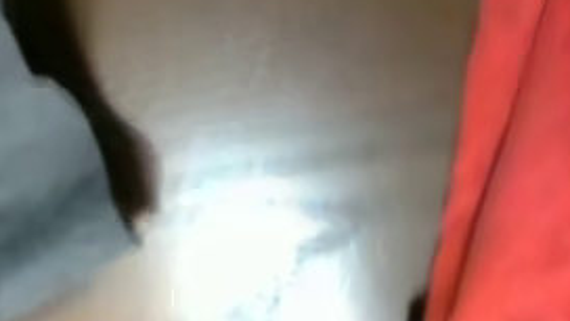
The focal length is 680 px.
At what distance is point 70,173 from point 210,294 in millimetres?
56

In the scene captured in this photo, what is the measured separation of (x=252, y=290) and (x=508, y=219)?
7.6 cm

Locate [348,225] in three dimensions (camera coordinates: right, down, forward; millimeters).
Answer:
(17, 18, 195)

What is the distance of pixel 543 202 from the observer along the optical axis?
0.174 meters

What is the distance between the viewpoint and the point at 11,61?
175 millimetres

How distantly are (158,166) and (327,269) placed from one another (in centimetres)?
5.8

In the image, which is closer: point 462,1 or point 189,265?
point 462,1

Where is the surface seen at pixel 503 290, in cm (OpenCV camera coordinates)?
(5.6, 3.3, 18.2)

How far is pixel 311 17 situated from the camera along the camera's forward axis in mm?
174

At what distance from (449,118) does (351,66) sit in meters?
0.029

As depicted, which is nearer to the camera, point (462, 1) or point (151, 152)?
point (462, 1)

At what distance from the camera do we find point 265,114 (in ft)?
0.604

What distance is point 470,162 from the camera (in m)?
0.178

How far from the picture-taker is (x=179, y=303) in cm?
20.9

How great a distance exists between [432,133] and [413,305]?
0.053 metres

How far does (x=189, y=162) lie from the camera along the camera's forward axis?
0.191 m

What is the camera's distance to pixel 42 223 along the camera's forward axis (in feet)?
0.639

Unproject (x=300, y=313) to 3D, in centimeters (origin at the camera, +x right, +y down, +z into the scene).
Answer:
(0.4, 4.6, 20.7)

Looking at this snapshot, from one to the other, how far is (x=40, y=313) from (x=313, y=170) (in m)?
0.103

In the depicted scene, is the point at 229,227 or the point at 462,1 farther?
the point at 229,227

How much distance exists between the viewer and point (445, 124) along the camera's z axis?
182mm
